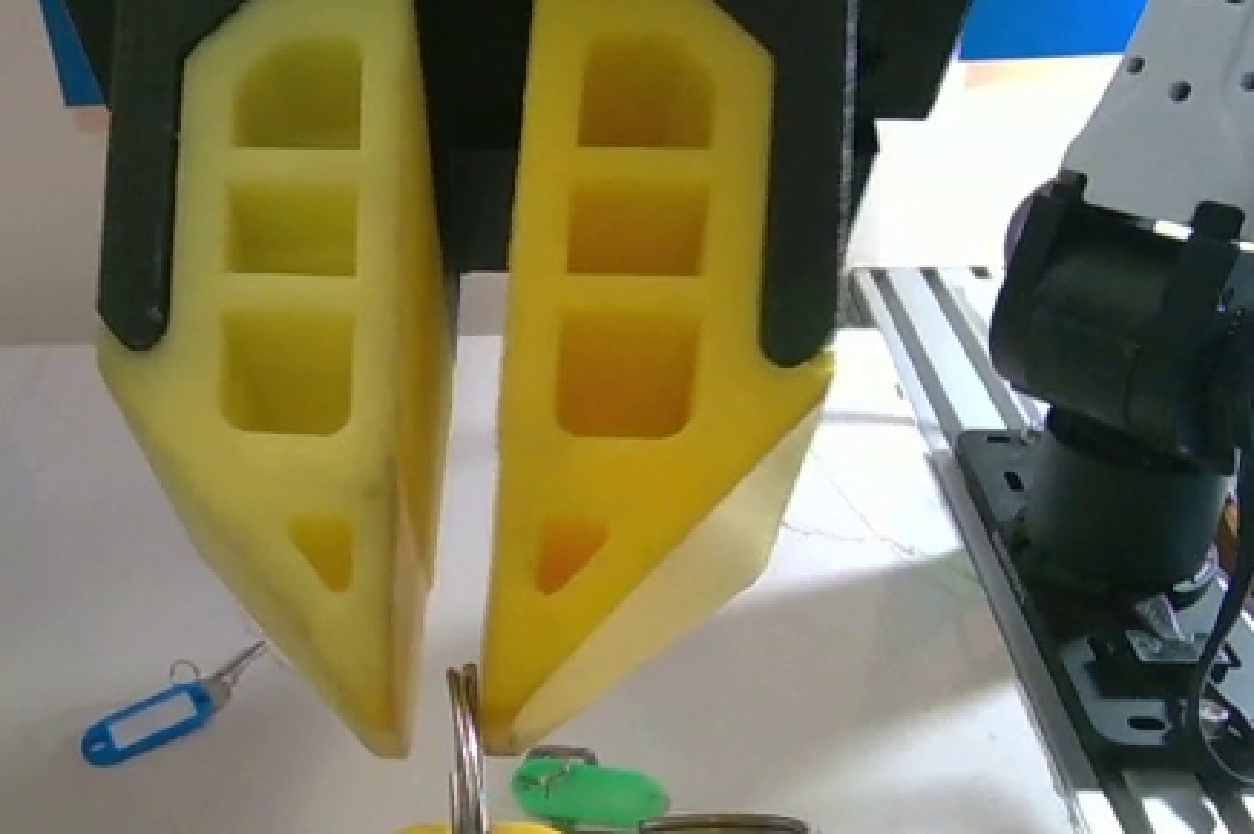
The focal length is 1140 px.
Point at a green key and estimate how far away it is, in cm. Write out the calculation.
Position in the image: (562, 786)
Edge pixels: (512, 781), (667, 798)
Span in pixels = sqrt((667 - 512)^2 + (798 - 781)^2) = 156 px
Actual span ≈ 5.0 cm
Depth = focal length * actual span / span in pixels = 1140 * 5.0 / 156 = 36.5 cm
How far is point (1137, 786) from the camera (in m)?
0.349
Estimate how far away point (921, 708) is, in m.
0.384
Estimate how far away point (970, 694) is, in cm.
38.9
